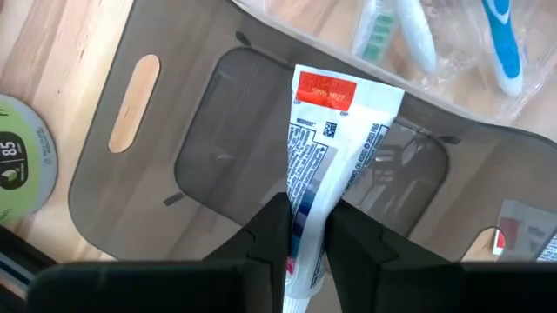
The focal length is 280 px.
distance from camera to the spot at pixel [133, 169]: 0.219 m
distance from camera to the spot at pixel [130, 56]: 0.208 m
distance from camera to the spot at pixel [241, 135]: 0.202 m
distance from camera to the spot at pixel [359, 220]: 0.079 m
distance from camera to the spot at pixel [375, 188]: 0.192 m
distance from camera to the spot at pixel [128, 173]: 0.220 m
